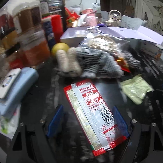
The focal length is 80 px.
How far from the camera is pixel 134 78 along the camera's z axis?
0.15m

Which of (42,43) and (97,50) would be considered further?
(42,43)

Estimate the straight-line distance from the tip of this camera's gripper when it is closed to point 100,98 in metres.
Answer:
0.03

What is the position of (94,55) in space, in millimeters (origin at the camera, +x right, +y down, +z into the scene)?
(25, -50, 141)

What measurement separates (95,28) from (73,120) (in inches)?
15.86

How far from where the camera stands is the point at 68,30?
36.0 cm

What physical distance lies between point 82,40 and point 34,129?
0.25 metres

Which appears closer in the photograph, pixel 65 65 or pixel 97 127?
pixel 97 127

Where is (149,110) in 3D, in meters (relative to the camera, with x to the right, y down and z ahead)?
(0.140, 0.058, 0.103)

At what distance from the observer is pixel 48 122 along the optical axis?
71mm

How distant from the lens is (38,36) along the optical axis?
162 millimetres

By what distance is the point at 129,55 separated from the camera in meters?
0.19

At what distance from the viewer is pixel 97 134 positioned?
0.10m

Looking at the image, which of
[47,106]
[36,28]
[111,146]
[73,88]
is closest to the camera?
[111,146]

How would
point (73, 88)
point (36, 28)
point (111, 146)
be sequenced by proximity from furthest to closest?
point (36, 28) → point (73, 88) → point (111, 146)

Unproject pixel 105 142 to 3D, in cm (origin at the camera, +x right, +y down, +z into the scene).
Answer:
(3.4, 9.1, 8.5)

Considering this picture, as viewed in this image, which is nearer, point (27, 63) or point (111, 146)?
point (111, 146)

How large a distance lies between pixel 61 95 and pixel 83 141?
94mm

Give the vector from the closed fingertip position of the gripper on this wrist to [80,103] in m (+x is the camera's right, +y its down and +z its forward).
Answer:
(-0.012, -0.001, 0.004)

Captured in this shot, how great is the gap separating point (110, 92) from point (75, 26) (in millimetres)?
427

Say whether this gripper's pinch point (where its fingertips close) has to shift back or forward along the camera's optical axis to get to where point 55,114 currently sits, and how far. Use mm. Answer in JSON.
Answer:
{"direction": "back", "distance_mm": 42}

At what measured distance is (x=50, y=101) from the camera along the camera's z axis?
0.14 m

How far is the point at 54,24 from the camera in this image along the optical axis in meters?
0.24

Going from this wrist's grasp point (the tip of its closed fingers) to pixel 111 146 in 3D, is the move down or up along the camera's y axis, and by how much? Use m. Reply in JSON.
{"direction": "down", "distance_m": 0.057}

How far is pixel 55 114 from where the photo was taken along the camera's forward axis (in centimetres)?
8.6

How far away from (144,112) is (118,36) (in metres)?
0.29

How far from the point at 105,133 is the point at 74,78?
0.421ft
